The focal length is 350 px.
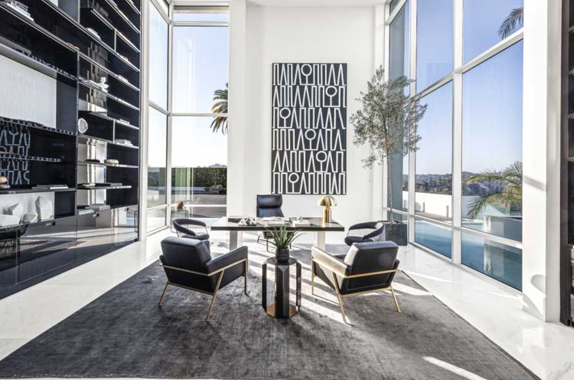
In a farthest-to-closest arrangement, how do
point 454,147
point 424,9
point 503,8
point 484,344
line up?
point 424,9 > point 454,147 > point 503,8 > point 484,344

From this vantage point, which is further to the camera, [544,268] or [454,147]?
[454,147]

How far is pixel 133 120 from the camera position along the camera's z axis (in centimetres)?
663

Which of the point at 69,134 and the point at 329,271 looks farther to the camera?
the point at 69,134

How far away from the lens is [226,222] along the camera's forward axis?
524 centimetres

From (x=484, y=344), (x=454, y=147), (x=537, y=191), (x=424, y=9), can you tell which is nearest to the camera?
(x=484, y=344)

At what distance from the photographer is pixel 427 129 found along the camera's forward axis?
630 cm

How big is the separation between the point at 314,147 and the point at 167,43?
4389 millimetres

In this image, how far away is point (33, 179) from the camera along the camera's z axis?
4.38 metres

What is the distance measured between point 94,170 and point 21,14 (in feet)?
8.44

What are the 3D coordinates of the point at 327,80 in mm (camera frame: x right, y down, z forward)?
(962, -2666, 8403)

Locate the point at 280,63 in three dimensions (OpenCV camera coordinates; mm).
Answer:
(-179, -3091, 8371)

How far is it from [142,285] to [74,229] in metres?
1.55

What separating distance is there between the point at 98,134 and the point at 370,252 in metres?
4.90

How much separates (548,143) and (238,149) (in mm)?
5970

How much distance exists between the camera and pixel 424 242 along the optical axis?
6427 millimetres

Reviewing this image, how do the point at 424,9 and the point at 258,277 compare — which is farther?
the point at 424,9

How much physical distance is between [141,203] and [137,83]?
2341mm

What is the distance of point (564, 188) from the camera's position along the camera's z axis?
3.20m

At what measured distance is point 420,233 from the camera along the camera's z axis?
6557 millimetres

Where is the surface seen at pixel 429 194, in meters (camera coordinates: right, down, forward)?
(2.48, 0.07, 6.11)

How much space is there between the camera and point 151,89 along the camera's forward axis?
7.44m

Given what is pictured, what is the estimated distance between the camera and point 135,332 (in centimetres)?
291
